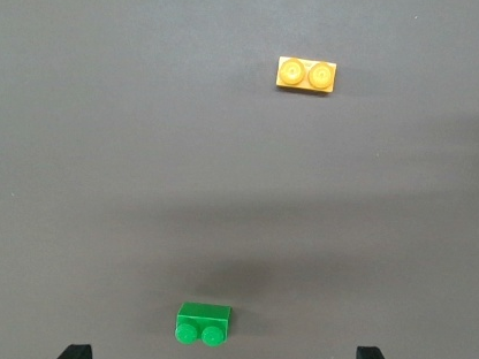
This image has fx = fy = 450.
If a flashlight at the yellow block near [306, 75] were aimed straight at the green two-stud brick near [203, 323], which way across the photo would its beam point, left or right?
A: right B: left
Answer: B
If you widened the canvas to add room next to the green two-stud brick near [203, 323] on the side away from the yellow block near [306, 75], which edge would you extend, left or right?
A: right B: left
Answer: B
